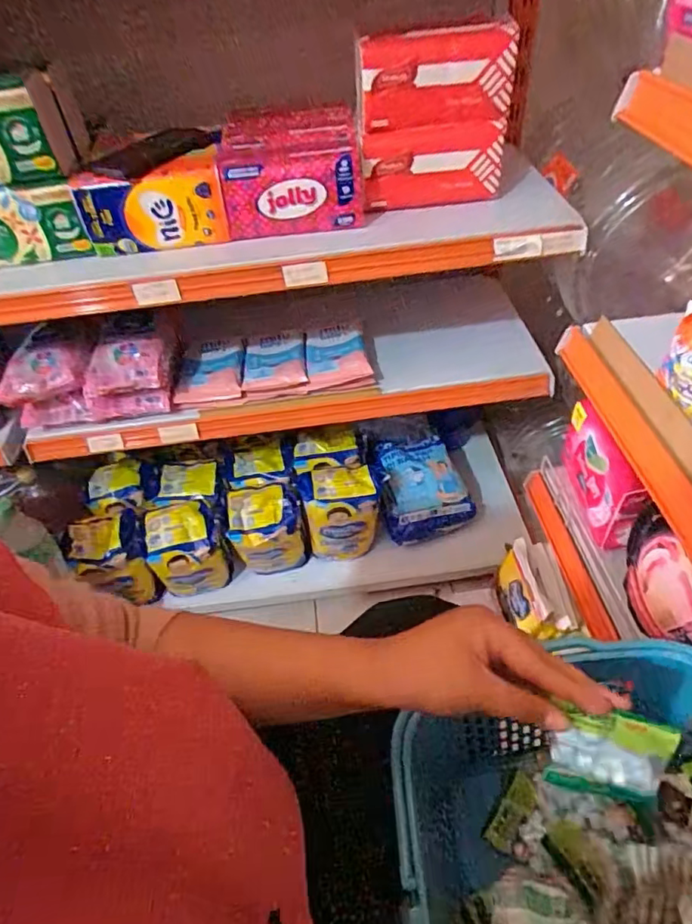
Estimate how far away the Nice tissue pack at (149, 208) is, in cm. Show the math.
Edge pixels: (81, 223), (222, 193)
Actual size ≈ 20.1 cm
Size in the image = √((222 − 81)² + (223 − 193)²) = 144 px
Focal length ≈ 550 px
Depth = focal length × actual size ÷ size in the image = 550 × 20.1 ÷ 144 = 76.8 cm
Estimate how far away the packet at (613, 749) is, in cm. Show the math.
Edge pixels: (550, 738), (669, 762)
Actual size ≈ 7.8 cm
Size in the image = √((669 − 550)² + (762 − 738)²) = 121 px
Depth = focal length × actual size ÷ size in the image = 550 × 7.8 ÷ 121 = 35.5 cm
